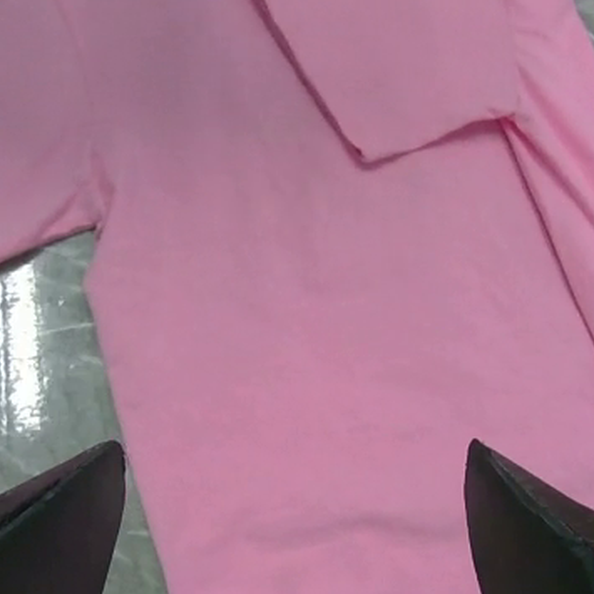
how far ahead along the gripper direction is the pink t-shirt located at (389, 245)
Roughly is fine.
Estimated 23cm.
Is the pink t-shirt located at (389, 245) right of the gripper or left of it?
The answer is right.
